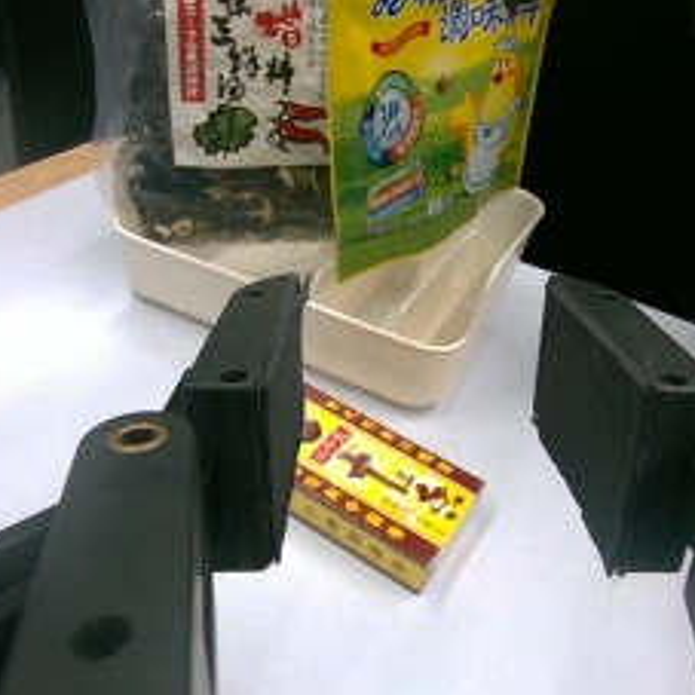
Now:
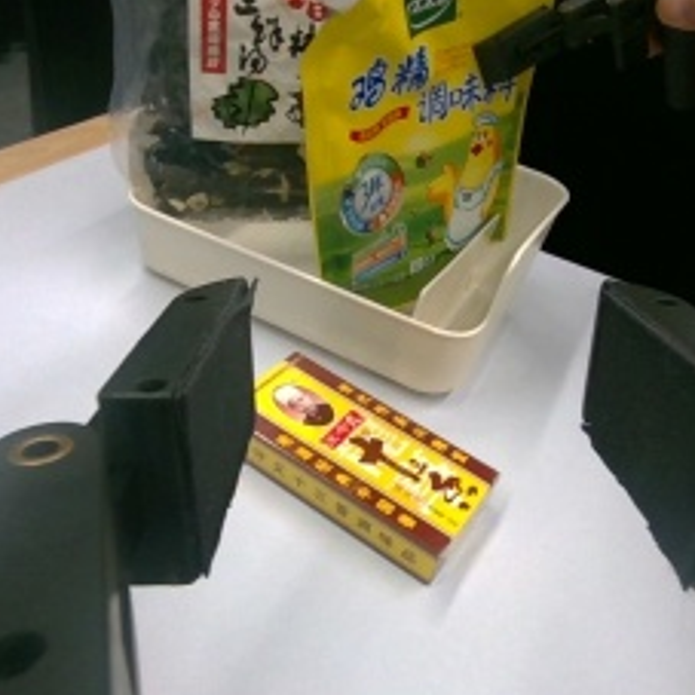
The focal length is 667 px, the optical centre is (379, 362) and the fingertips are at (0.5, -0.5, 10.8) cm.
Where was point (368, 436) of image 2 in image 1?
[356, 451]
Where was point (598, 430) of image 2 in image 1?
[545, 423]
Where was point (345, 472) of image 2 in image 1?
[334, 487]
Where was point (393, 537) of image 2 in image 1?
[382, 549]
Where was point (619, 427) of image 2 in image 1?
[561, 419]
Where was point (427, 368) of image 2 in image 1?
[412, 382]
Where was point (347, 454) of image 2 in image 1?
[335, 469]
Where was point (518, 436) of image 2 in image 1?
[501, 444]
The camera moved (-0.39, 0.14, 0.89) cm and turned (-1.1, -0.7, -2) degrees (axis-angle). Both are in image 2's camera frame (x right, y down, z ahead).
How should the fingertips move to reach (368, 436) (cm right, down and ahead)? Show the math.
In image 1: (356, 451)
Lens distortion: small
Corrected for the turn = (356, 451) rotated by (1.1, 0.7, 2) degrees = (361, 437)
Disparity in x = 361 - 368 = -7 px, too small to triangulate
Estimated depth ≈ 30.9 cm
Right of the camera = (x - centre x) · depth / focal length = (368 - 379) · 30.9 / 667 = -0.5 cm
Down from the camera = (y - centre y) · depth / focal length = (436 - 362) · 30.9 / 667 = 3.4 cm
Offset = (right, down, depth) - fingertips = (-0.5, 3.4, 30.9) - (0.5, -0.5, 10.8) = (-1.0, 3.9, 20.1) cm
Between the fingers? no
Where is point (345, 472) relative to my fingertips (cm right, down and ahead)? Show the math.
In image 1: (334, 487)
Lens distortion: small
Corrected for the turn = (334, 487) rotated by (1.1, 0.7, 2) degrees = (338, 472)
Disparity in x = 338 - 345 = -7 px, too small to triangulate
Estimated depth ≈ 28.9 cm
Right of the camera = (x - centre x) · depth / focal length = (345 - 379) · 28.9 / 667 = -1.5 cm
Down from the camera = (y - centre y) · depth / focal length = (472 - 362) · 28.9 / 667 = 4.8 cm
Offset = (right, down, depth) - fingertips = (-1.5, 4.8, 28.9) - (0.5, -0.5, 10.8) = (-2.0, 5.3, 18.1) cm
Between the fingers? no
